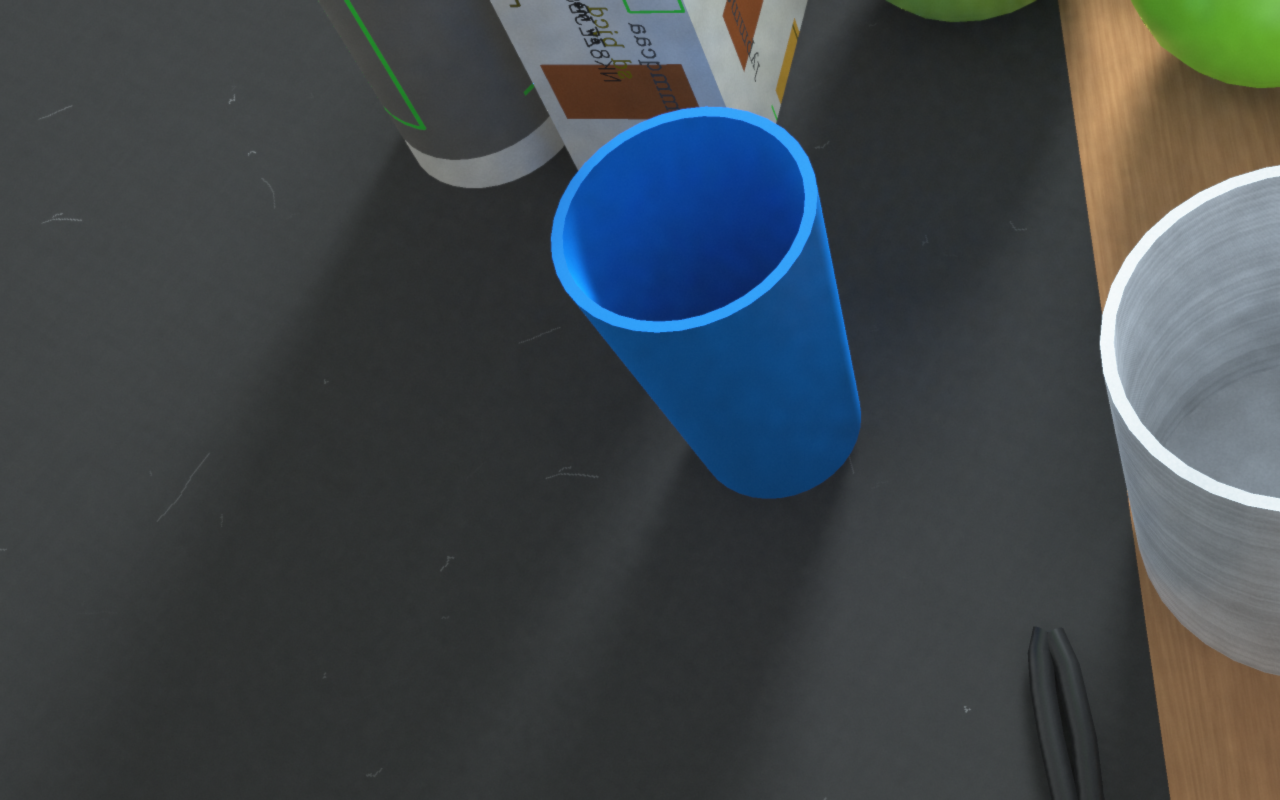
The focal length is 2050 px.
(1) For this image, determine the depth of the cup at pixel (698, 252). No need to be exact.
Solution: 0.55 m
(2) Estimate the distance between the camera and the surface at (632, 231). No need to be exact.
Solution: 0.53 m
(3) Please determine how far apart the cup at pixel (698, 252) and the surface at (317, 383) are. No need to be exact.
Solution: 0.15 m
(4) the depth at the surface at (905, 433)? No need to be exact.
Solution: 0.57 m
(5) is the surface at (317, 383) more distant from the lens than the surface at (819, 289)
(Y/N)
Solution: Y
